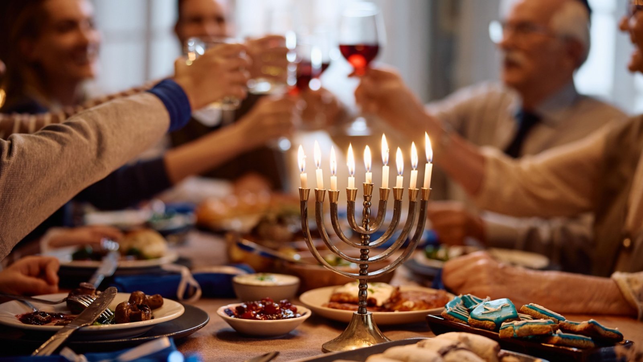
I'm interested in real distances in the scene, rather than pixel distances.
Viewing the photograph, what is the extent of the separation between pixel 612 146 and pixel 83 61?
231 cm

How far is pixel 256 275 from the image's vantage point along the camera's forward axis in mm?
1307

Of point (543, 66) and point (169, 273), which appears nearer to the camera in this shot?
point (169, 273)

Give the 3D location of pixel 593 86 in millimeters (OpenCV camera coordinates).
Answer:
(1859, -643, 3998)

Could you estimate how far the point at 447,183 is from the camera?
4.20 meters

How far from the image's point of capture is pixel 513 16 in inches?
121

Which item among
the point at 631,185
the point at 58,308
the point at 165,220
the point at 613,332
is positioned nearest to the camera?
the point at 613,332

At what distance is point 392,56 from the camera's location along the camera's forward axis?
15.3ft

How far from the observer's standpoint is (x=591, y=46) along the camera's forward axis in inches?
132

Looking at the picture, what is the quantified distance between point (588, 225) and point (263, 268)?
60.5 inches

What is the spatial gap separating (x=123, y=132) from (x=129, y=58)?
209 inches

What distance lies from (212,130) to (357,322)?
10.4ft

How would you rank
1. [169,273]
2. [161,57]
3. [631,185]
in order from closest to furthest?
[169,273], [631,185], [161,57]

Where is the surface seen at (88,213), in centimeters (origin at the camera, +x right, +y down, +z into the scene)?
(-107, 15, 268)

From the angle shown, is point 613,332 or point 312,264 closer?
point 613,332

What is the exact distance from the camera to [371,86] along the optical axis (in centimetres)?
204

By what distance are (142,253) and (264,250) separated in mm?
366

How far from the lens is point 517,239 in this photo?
90.4 inches

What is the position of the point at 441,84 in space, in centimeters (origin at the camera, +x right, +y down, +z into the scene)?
(96, -77, 469)

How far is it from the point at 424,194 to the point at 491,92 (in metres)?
2.74

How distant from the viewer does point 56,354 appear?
0.78m

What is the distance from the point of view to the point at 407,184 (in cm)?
466

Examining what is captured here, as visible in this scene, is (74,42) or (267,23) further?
(74,42)
